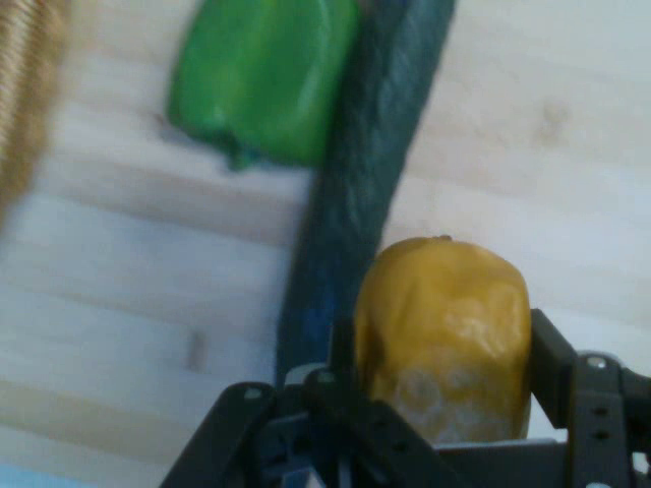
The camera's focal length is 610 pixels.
Find the yellow-orange fruit and give the pixel.
x=442, y=347

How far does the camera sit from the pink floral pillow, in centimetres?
I don't see the pink floral pillow anywhere in the frame.

Length of the straight line joining the spot at x=366, y=196 and the spot at x=635, y=40, in centimetres?
approx 13.9 cm

What's the straight distance from the spot at x=612, y=313 over to the spot at x=359, y=241, in centimetres?
The distance is about 12.5 cm.

